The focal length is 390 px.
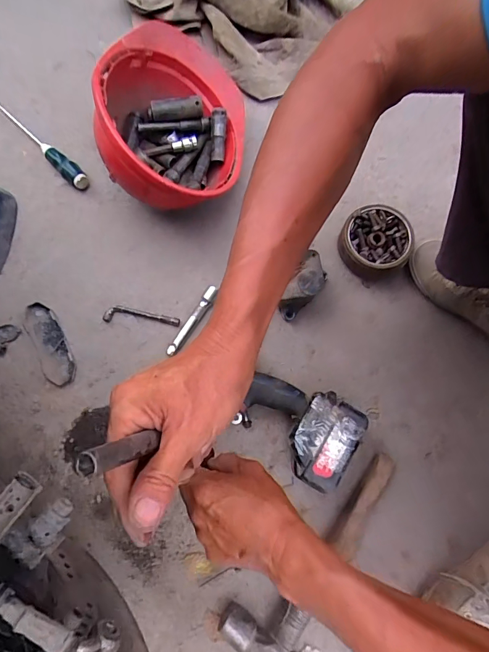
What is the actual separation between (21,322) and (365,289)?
53.9cm

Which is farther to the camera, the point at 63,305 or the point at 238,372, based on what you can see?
the point at 63,305

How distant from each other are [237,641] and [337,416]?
0.302m

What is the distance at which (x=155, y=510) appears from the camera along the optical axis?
0.236 m

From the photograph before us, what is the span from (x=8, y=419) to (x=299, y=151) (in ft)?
1.779

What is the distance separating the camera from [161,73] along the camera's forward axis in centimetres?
59.0

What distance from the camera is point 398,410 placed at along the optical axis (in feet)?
1.873

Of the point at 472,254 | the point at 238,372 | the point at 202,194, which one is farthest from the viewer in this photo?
the point at 202,194

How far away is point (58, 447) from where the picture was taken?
0.557 metres

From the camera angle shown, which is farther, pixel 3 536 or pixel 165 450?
pixel 3 536

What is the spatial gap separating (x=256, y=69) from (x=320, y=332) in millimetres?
478

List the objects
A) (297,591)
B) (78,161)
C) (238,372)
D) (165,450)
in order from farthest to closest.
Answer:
(78,161) → (297,591) → (238,372) → (165,450)

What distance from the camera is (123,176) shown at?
0.514 m

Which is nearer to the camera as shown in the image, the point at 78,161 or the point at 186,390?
the point at 186,390

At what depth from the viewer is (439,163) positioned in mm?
658

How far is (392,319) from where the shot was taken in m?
0.607

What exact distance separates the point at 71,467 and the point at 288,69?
752mm

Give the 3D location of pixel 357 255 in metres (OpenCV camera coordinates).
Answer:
(0.168, -0.105, 0.574)

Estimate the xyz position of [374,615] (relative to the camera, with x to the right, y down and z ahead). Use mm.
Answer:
(97, 215, 287)

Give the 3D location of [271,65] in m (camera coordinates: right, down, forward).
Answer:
(0.048, -0.467, 0.692)

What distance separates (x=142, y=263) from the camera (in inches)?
24.37

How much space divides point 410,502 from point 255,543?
1.015ft

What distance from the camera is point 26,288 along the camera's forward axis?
606 millimetres
